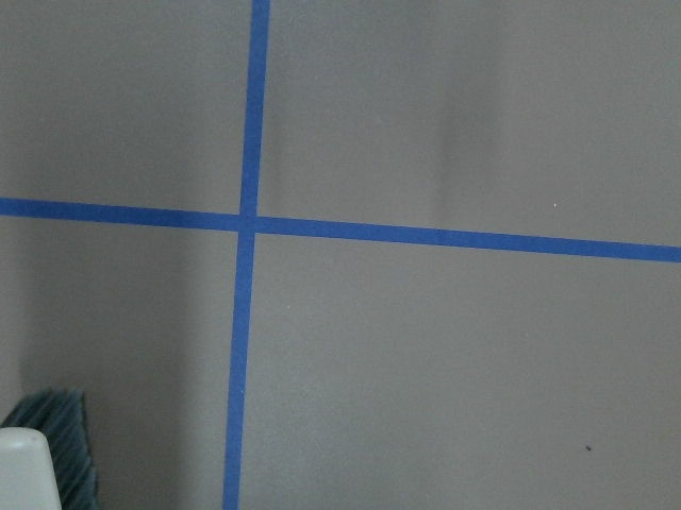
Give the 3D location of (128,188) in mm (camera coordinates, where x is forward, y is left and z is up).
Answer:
(285, 124, 38)

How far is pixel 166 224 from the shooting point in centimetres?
28.9

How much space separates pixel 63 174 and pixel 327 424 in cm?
21.7

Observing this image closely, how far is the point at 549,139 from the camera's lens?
302 mm

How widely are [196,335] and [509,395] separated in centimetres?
20.2

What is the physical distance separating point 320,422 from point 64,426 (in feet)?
0.481

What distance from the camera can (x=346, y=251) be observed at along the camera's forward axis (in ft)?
0.982

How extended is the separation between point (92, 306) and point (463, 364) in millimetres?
230

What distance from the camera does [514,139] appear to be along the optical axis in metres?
0.300

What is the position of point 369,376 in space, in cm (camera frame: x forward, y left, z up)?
(31.0, -1.8, -7.8)

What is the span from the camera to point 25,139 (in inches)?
10.91

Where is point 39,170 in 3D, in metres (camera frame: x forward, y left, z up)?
(0.280, 0.172, 0.047)

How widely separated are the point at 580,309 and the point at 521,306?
1.55 inches

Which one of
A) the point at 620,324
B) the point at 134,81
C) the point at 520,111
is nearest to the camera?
the point at 134,81

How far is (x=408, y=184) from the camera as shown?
0.977 ft

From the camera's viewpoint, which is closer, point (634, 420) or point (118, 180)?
point (118, 180)

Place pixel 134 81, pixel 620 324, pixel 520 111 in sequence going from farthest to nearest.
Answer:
pixel 620 324 > pixel 520 111 > pixel 134 81

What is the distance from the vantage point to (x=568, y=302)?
12.41 inches

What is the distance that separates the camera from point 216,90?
0.927 ft

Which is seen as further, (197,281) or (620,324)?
(620,324)

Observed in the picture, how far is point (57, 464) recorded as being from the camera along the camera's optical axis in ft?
0.873

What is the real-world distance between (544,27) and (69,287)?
321 mm
